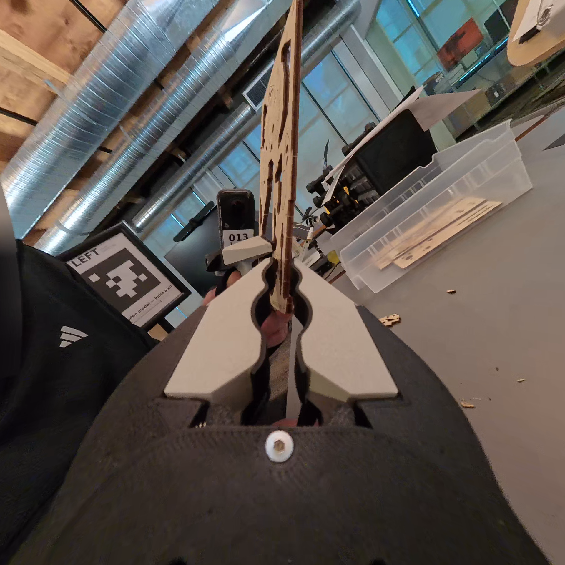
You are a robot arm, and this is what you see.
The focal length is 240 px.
Of the spot at pixel (9, 49) and the spot at pixel (233, 203), the camera is closer to the spot at pixel (233, 203).
Between the spot at pixel (323, 93) and the spot at pixel (543, 40), the one more in the foreground is the spot at pixel (543, 40).
Comparing how far the spot at pixel (457, 406) and the spot at pixel (258, 250) are from the camera, the farther is the spot at pixel (258, 250).
